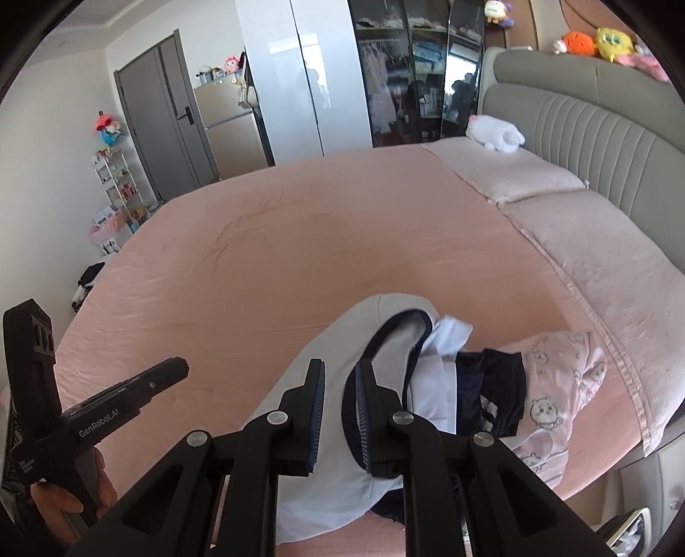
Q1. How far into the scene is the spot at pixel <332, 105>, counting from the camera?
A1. The camera is 1.551 m from the spot at pixel <332, 105>.

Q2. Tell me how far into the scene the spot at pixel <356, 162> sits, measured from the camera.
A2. Roughly 1.026 m from the viewpoint.

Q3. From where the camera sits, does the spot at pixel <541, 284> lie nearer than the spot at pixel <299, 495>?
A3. no

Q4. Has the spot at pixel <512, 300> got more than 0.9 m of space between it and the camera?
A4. no

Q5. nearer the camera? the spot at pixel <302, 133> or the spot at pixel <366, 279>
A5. The spot at pixel <366, 279> is in front.

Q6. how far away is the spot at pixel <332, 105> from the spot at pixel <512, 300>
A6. Best guess: 1.854 m.

